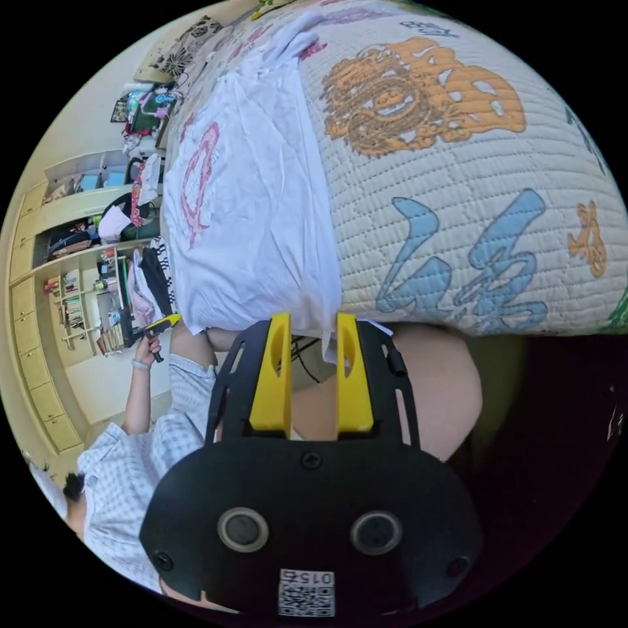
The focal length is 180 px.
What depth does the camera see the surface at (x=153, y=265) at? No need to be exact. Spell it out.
Sixty centimetres
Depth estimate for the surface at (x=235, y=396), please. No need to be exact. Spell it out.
Seven centimetres
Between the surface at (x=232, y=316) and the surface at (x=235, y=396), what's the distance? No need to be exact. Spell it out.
Thirty-one centimetres
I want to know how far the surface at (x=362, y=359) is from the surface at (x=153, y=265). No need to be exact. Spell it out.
Ninety-four centimetres
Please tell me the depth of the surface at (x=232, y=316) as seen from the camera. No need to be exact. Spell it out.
Thirty-five centimetres
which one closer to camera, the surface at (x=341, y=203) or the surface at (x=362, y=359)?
The surface at (x=362, y=359)
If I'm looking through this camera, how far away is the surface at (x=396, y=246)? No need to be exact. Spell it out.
Twelve centimetres
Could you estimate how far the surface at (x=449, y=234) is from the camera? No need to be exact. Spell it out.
Ten centimetres
